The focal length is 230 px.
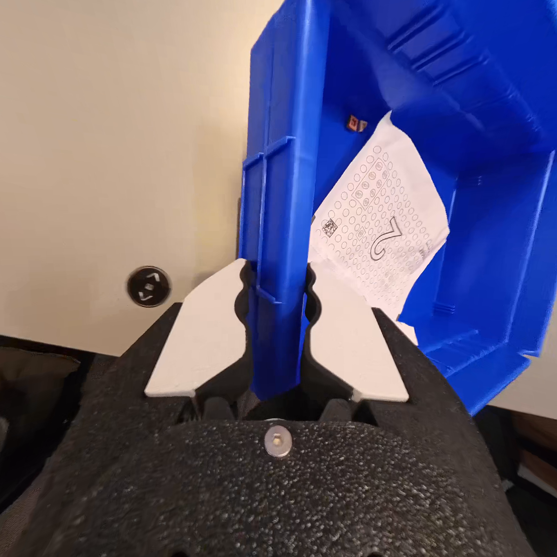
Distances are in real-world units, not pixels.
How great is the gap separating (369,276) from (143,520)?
0.698 feet

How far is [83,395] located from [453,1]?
0.781 m

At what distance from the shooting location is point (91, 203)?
18.4 cm

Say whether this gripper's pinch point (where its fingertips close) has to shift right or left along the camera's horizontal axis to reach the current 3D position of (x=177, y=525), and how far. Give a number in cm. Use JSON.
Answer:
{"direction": "left", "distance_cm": 1.6}

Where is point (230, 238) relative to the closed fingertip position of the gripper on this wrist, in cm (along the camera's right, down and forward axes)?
(-4.2, -2.7, 6.3)

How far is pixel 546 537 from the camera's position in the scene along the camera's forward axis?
24.90 inches

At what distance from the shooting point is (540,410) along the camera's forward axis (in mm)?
399

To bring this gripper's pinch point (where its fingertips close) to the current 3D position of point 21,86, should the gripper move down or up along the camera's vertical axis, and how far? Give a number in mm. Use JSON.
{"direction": "up", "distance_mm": 129}

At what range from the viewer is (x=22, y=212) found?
176 mm

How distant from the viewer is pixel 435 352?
0.229m

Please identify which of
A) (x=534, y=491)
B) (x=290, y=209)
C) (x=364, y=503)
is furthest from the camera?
(x=534, y=491)

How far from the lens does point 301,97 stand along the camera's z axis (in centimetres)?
10.3

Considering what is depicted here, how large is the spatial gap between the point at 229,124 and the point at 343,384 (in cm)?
21.7

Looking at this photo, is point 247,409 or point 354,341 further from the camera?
point 247,409

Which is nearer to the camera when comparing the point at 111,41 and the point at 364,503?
the point at 364,503

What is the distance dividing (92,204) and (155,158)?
0.061m

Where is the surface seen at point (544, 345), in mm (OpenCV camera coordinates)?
(443, 112, 389)

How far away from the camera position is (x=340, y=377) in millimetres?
67

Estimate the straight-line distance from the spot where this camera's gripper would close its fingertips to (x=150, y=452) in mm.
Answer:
109

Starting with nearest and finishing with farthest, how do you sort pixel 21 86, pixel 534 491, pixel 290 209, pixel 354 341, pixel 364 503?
1. pixel 364 503
2. pixel 354 341
3. pixel 290 209
4. pixel 21 86
5. pixel 534 491

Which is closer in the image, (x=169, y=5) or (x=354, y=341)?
(x=354, y=341)

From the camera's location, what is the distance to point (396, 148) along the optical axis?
0.623 ft

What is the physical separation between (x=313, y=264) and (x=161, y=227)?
0.142 m

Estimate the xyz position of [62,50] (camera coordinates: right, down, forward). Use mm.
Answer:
(-156, -165, 169)

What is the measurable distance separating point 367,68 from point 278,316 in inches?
6.50

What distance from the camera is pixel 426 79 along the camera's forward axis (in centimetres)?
15.4

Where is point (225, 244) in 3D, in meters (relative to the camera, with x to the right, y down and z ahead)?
(-0.047, -0.030, 0.207)
